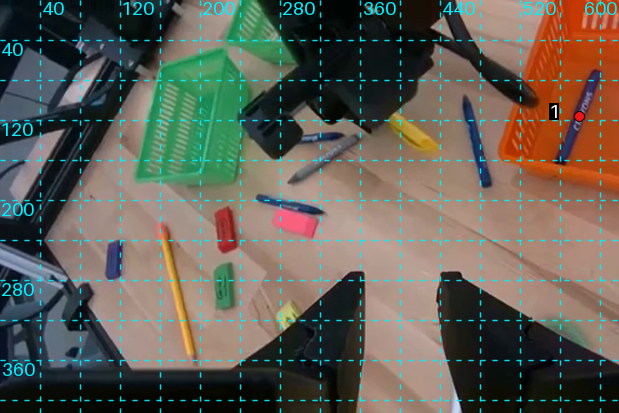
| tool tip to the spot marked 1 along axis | 8 inches. |
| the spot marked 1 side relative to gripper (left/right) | Right. |
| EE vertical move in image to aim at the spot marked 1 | Up. |
